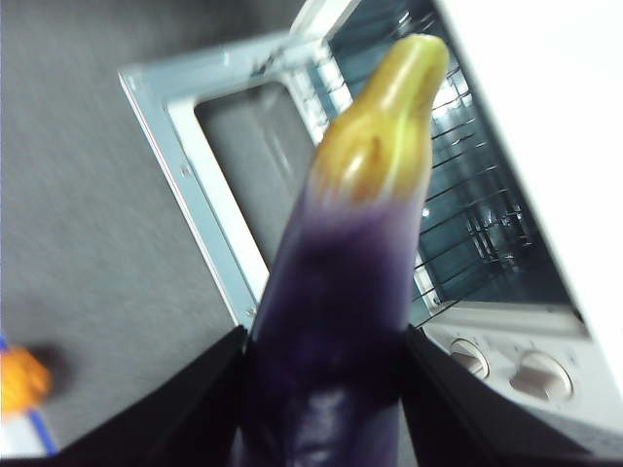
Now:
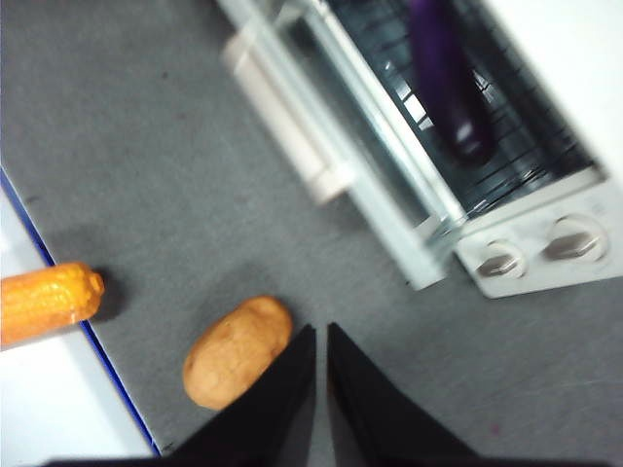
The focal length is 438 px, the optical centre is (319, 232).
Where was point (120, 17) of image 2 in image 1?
[90, 38]
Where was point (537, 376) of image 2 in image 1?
hidden
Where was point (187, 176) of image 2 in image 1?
[152, 233]
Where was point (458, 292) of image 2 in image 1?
hidden
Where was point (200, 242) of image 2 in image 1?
[160, 308]
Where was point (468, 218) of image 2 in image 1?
[441, 306]
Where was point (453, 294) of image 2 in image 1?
hidden
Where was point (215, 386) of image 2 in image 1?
out of view
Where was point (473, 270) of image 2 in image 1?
hidden
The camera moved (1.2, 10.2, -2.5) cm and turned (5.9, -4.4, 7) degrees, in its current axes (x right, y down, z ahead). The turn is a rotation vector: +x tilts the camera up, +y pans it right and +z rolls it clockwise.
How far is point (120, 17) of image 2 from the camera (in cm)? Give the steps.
In image 1: (90, 38)
Lens distortion: small
With the camera's turn undone = (90, 38) rotated by (-5.9, 4.4, -7) degrees = (121, 120)
Shift in y = 120 − 17 = 103 px
Pixels from centre = 120 − 232 = -112 px
Depth = (focal length × move down − pixels from centre × move ahead) / shift = (438 × 10.2 − (-112) × (-2.5)) / 103 = (4467.6 − 280) / 103 = 4187.6 / 103 = 40.7 cm
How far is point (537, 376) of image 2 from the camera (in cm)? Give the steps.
In image 1: hidden, so can't triangulate
Depth by eye ≈ 44.6 cm
